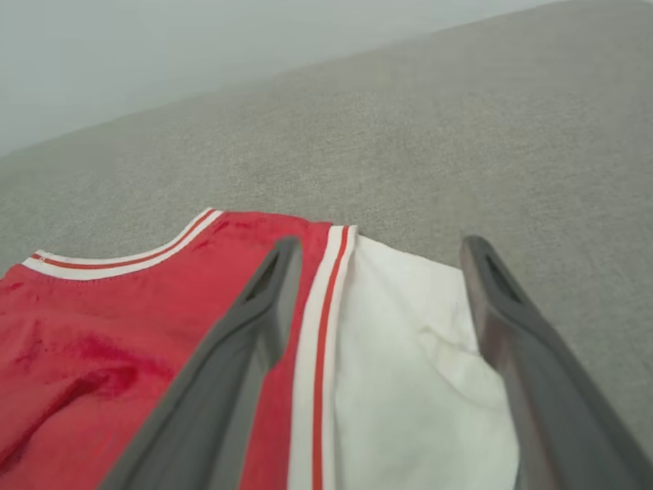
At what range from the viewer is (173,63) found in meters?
0.61

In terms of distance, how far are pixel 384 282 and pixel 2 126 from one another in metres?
0.78

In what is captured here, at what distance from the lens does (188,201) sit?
307 millimetres

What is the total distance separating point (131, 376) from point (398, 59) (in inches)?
13.09

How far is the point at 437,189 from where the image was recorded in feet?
0.79

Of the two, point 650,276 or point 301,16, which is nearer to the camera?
point 650,276

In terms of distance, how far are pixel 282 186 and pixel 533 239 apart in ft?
0.55

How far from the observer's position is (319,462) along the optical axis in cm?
15.9

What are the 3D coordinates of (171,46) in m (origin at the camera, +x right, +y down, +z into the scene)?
(-0.225, -0.289, 0.594)

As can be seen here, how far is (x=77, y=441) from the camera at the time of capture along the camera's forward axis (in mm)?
173

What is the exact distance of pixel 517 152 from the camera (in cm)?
24.3

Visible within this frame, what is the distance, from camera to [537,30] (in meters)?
0.34

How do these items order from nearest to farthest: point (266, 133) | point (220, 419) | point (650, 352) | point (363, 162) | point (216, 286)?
point (220, 419) → point (650, 352) → point (216, 286) → point (363, 162) → point (266, 133)

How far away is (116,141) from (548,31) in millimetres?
432

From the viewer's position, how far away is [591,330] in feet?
0.55

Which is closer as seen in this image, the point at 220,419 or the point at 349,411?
the point at 220,419

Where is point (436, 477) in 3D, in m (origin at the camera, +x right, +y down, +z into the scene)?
(0.042, 0.089, 0.152)

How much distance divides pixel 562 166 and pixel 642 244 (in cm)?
6.6

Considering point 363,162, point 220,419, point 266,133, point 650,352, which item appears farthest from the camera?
point 266,133

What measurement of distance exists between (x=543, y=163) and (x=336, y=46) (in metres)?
0.45

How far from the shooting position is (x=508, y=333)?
7.8cm

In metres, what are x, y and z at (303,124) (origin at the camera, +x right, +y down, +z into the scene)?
(-0.019, -0.100, 0.332)

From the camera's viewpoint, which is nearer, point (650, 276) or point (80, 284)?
point (650, 276)
